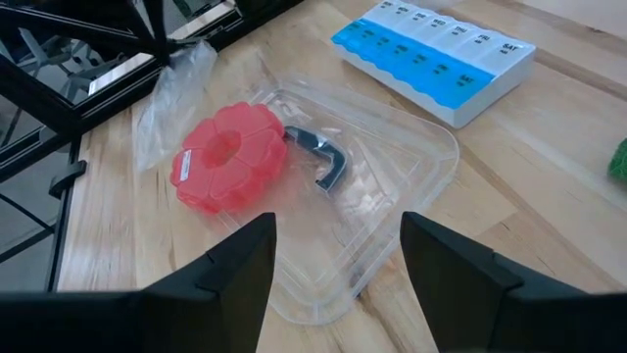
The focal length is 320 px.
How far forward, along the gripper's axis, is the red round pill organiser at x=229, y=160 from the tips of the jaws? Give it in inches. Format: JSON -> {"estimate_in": 8}
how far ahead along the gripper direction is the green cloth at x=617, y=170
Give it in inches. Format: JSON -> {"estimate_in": 4}
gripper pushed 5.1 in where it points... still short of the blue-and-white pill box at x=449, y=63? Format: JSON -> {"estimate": true}
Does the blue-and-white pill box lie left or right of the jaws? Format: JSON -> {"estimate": "right"}
